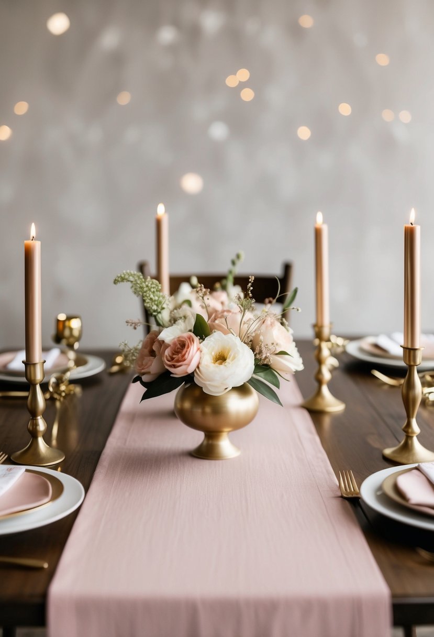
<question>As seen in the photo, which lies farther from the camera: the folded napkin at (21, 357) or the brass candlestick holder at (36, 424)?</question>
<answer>the folded napkin</answer>
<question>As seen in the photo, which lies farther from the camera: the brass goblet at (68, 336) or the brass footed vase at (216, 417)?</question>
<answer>the brass goblet</answer>
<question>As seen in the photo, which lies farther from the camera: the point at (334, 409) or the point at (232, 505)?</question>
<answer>the point at (334, 409)</answer>
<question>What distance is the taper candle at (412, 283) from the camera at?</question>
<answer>1.49m</answer>
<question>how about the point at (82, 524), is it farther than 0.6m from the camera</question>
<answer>yes</answer>
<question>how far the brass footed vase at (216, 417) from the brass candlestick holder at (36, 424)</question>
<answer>0.28m</answer>
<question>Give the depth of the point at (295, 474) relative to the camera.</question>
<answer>1.46m</answer>
